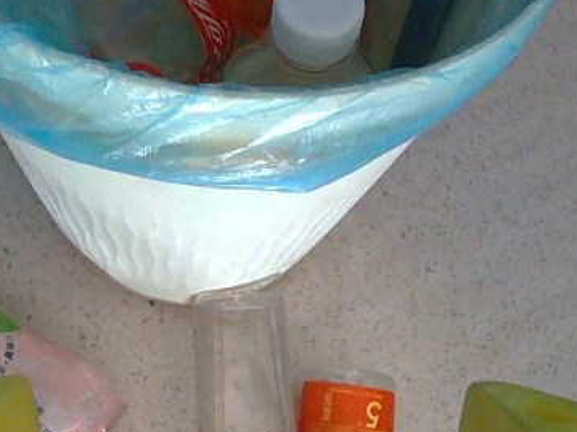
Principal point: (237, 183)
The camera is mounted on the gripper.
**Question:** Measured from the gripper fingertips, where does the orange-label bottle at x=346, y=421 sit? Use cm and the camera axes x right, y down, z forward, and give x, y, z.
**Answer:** (6.3, 10.6, 27.4)

